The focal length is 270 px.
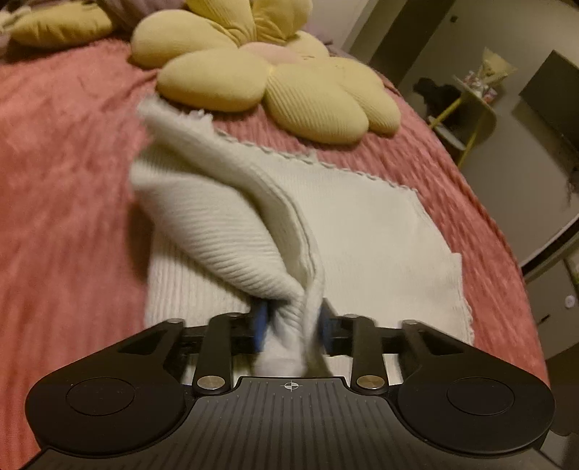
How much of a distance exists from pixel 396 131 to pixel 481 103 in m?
1.847

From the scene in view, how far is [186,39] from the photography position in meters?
0.324

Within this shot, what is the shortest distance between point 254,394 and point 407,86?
3247 millimetres

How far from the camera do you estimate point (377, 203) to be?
11.67 inches

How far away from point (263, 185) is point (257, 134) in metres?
0.205

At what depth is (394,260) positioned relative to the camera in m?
0.260

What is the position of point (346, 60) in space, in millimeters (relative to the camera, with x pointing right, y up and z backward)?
(124, 396, -498)

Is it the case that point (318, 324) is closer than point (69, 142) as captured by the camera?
Yes

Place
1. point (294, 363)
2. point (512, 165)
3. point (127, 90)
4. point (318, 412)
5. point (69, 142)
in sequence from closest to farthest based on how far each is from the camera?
point (318, 412) < point (294, 363) < point (69, 142) < point (127, 90) < point (512, 165)

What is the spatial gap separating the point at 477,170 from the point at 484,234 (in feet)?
5.813

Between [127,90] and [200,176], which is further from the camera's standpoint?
[127,90]

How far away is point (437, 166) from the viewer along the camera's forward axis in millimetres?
477

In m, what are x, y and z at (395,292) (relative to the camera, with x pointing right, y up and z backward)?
(0.098, -0.050, -0.236)

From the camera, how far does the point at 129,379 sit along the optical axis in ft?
0.181

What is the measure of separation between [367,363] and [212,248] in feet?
0.275

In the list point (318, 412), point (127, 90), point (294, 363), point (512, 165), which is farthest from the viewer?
point (512, 165)

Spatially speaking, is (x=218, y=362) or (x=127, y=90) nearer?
(x=218, y=362)

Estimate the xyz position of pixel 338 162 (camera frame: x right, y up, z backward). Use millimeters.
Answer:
(63, 99, -339)

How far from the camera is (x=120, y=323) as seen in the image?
0.470 feet

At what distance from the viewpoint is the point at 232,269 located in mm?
122

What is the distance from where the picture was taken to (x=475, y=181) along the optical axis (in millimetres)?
1707

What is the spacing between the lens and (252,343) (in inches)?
3.62

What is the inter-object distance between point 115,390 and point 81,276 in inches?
5.63
